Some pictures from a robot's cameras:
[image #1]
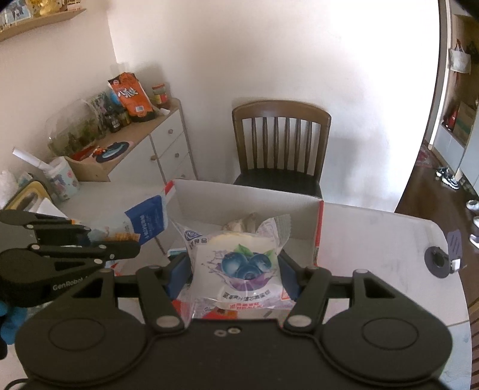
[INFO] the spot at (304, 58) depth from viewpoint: 76.7 centimeters
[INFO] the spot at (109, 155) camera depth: 71.4 centimeters
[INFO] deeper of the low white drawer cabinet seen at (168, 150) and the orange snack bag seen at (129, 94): The low white drawer cabinet
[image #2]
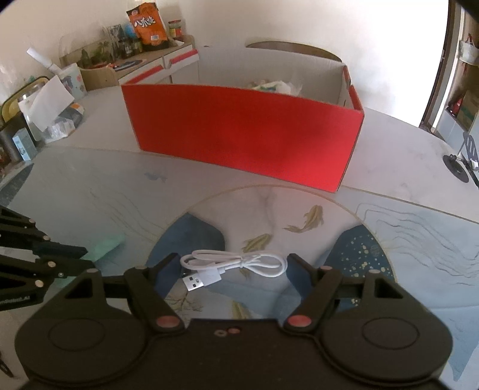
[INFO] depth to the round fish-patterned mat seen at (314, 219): 22.3 centimeters
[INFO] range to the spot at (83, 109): 41.4 centimeters
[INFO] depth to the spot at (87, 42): 58.3 centimeters
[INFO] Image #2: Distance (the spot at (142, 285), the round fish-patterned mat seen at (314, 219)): 19.0 centimeters
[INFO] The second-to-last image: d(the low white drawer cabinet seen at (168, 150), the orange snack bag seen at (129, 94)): 32.6 centimeters
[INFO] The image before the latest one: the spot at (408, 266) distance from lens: 33.0 centimeters
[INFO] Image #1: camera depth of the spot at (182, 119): 110.7 centimeters
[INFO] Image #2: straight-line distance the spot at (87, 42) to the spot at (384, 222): 110.6 centimeters
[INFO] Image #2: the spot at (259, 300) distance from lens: 17.1 centimeters
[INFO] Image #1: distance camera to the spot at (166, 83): 98.6 centimeters
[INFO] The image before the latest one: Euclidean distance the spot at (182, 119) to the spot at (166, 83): 21.5 centimeters
